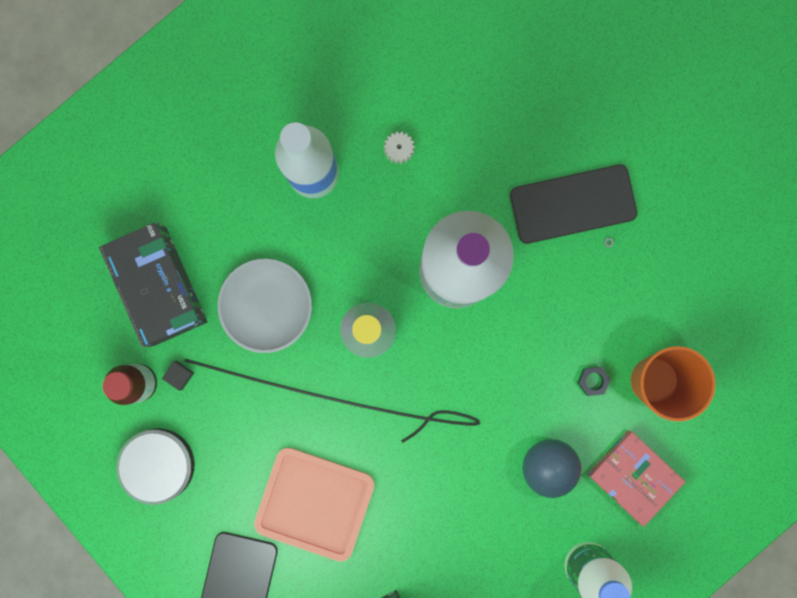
When the spot at pixel <337, 294> and the spot at pixel <55, 525> are compared by camera distance, the farther is the spot at pixel <55, 525>.
Of the spot at pixel <286, 135> and the block at <177, 375>, the one in front from the camera's view is the spot at pixel <286, 135>.
In camera coordinates, the box at <152, 284> has a depth of 4.2 feet.
In this photo, of the gear at <396, 143> and the spot at pixel <36, 497>, the one closer to the camera is the gear at <396, 143>.
